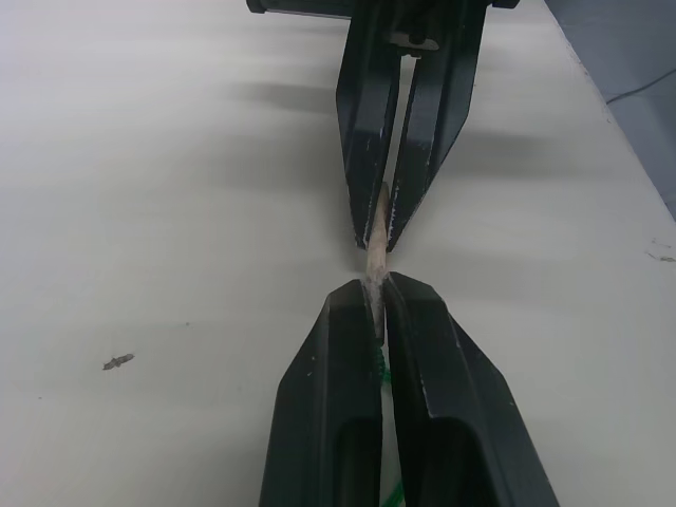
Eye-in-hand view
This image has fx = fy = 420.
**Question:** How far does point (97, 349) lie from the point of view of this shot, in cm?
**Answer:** 10.6 cm

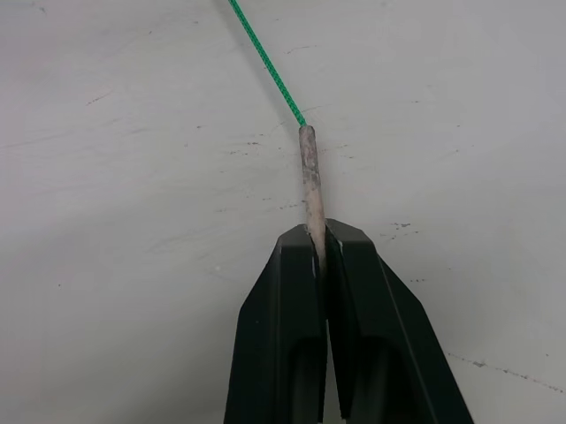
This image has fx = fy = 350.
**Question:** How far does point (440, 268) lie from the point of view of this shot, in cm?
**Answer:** 10.1 cm

